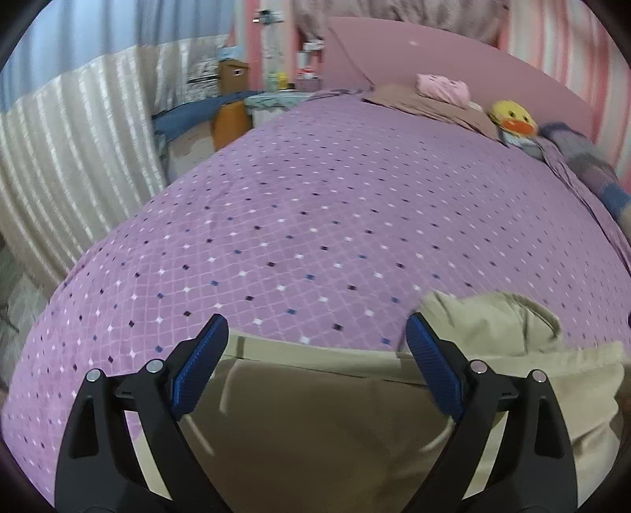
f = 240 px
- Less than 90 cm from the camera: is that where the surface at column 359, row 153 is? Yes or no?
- yes
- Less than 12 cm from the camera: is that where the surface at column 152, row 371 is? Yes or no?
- yes
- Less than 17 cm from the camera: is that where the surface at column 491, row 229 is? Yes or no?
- no
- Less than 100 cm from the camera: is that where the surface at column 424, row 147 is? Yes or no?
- yes
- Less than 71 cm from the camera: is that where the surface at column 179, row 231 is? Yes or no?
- yes
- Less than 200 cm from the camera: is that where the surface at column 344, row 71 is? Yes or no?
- yes
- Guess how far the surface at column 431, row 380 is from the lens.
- 7.6 cm
